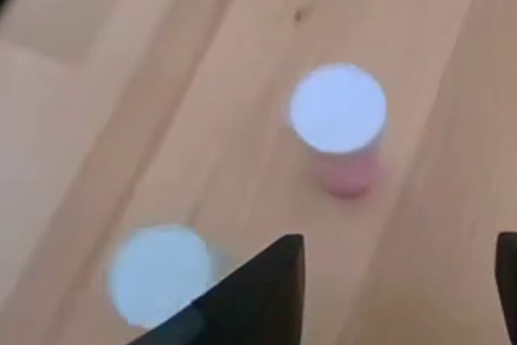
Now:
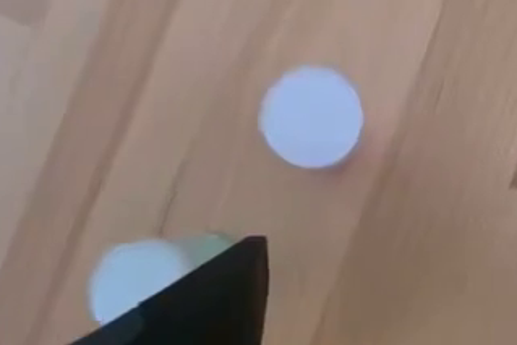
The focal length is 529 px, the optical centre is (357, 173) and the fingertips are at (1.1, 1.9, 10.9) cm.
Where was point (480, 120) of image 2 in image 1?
[493, 150]
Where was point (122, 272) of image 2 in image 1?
[147, 263]
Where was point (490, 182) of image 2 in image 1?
[506, 205]
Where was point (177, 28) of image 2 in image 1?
[209, 65]
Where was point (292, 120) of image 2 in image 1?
[320, 106]
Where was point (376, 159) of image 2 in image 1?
[393, 190]
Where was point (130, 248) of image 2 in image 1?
[154, 230]
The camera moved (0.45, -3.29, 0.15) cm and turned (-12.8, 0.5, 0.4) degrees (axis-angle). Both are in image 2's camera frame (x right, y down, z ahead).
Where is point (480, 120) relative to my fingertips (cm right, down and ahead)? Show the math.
In image 1: (493, 150)
Lens distortion: small
Without the rotation = (493, 150) rotated by (12.8, -0.5, -0.4) degrees = (492, 28)
Shift in y = 28 − 120 = -92 px
Pixels from centre = 28 − 173 = -145 px
Depth = (focal length × move down − pixels from centre × move ahead) ÷ shift = (529 × (-3.29) − (-145) × 0.15) ÷ (-92) = (-1740.41 − (-21.75)) ÷ (-92) = -1718.66 ÷ (-92) = 18.7 cm
Right of the camera = (x − centre x) × depth ÷ focal length = (480 − 357) × 18.7 ÷ 529 = 4.3 cm
Down from the camera = (y − centre y) × depth ÷ focal length = (120 − 173) × 18.7 ÷ 529 = -1.9 cm
Offset = (right, down, depth) − fingertips = (4.3, -1.9, 18.7) − (1.1, 1.9, 10.9) = (3.2, -3.8, 7.8) cm
Is that point where the fingertips would close? no
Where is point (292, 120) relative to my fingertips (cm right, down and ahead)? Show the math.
In image 1: (320, 106)
Lens distortion: small
Without the rotation = (320, 106) rotated by (12.8, -0.5, -0.4) degrees = (312, -20)
Shift in y = -20 − 120 = -140 px
Pixels from centre = -20 − 173 = -193 px
Depth = (focal length × move down − pixels from centre × move ahead) ÷ shift = (529 × (-3.29) − (-193) × 0.15) ÷ (-140) = (-1740.41 − (-28.95)) ÷ (-140) = -1711.46 ÷ (-140) = 12.2 cm
Right of the camera = (x − centre x) × depth ÷ focal length = (292 − 357) × 12.2 ÷ 529 = -1.5 cm
Down from the camera = (y − centre y) × depth ÷ focal length = (120 − 173) × 12.2 ÷ 529 = -1.2 cm
Offset = (right, down, depth) − fingertips = (-1.5, -1.2, 12.2) − (1.1, 1.9, 10.9) = (-2.6, -3.1, 1.3) cm
Is that point where the fingertips would close? no
